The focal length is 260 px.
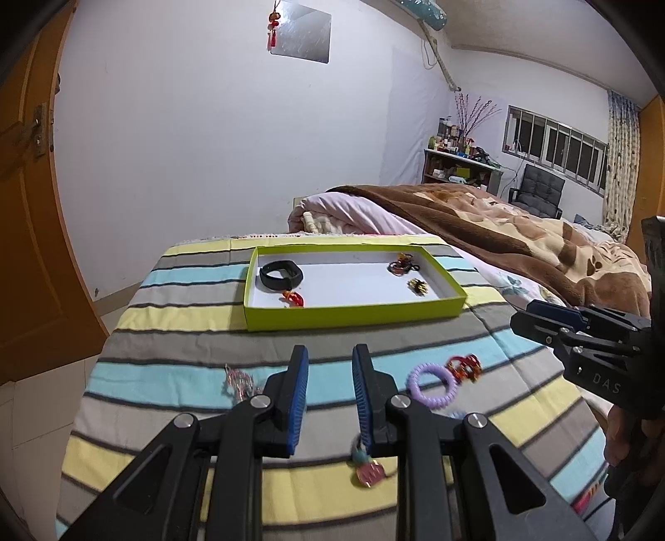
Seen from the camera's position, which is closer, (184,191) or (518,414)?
(518,414)

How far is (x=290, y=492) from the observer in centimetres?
13.9

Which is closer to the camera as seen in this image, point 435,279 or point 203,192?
point 435,279

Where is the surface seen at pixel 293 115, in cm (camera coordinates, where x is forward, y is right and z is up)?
(117.6, -19.1, 94.3)

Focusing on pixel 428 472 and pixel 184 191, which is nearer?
pixel 428 472

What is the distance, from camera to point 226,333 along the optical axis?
0.268 metres

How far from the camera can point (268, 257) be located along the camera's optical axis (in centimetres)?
38.5

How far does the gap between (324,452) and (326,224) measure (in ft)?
2.125

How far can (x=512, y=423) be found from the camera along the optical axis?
17.9cm

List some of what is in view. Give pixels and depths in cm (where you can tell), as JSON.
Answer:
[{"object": "pink pendant", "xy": [367, 472], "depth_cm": 15.1}, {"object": "lime-green tray", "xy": [353, 314], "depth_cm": 27.8}, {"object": "black band", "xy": [280, 275]}, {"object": "silvery spiral bracelet", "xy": [239, 381]}, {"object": "red charm", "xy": [294, 298], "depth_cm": 31.5}, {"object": "purple coil ring", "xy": [432, 385]}]

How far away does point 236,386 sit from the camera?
0.690ft

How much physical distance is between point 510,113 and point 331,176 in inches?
78.72

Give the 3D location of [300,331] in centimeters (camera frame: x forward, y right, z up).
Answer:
(28.0, -3.1, -5.0)

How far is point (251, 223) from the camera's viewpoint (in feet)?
4.466

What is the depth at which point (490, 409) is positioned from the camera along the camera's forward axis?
19.7 centimetres

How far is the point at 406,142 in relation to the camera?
188.0cm

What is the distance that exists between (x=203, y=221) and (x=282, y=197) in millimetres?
482

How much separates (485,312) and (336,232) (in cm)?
48.8
